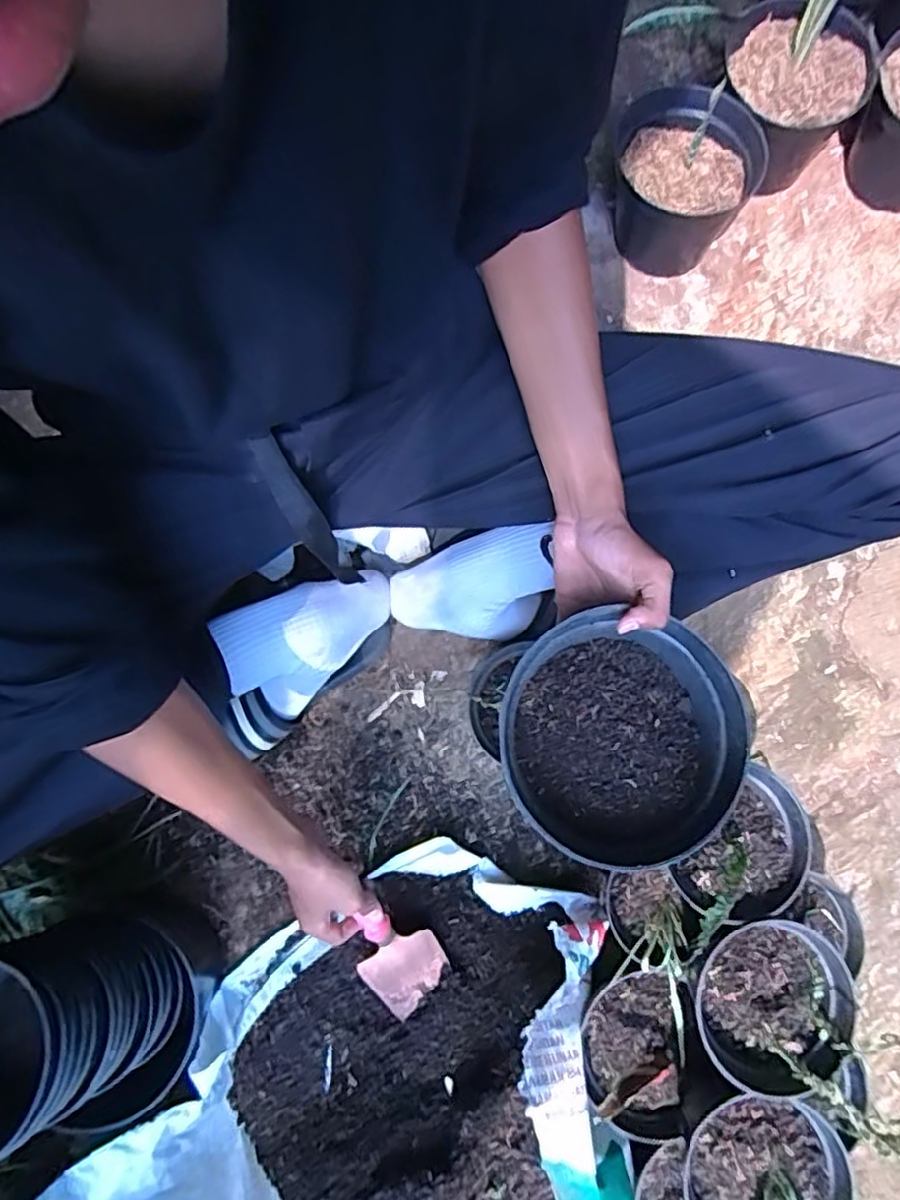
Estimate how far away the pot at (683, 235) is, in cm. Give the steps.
Edges: (672, 85), (672, 279)
Physical span: about 24.1 cm
Apparent span = 279 - 85 = 194 px
Focal length: about 660 px
Distance = focal length * physical span / apparent span = 660 * 24.1 / 194 = 82.0 cm
